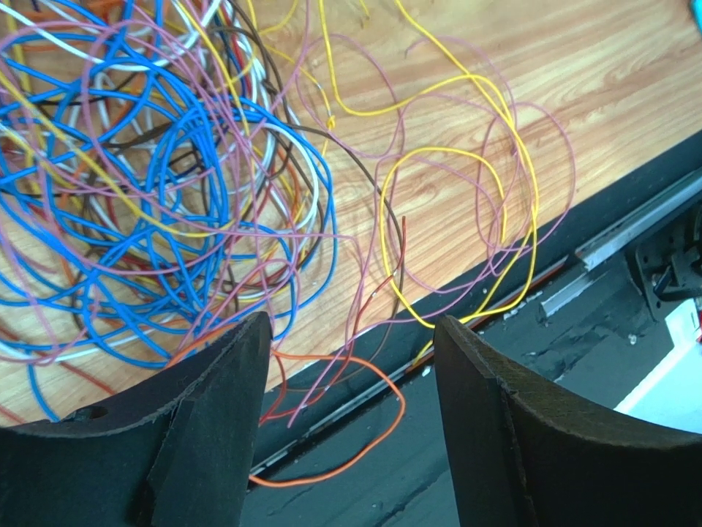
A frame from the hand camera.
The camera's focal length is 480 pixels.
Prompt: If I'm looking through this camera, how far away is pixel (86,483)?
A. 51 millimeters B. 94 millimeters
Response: A

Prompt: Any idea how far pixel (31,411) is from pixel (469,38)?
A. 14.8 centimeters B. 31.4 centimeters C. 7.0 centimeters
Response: B

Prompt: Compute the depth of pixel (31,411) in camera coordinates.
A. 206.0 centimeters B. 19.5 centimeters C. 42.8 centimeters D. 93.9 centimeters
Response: B

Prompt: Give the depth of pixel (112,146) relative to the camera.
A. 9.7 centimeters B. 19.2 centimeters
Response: B

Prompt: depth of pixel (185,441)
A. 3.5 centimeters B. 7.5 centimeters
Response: B

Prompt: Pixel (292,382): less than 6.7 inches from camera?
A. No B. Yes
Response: A

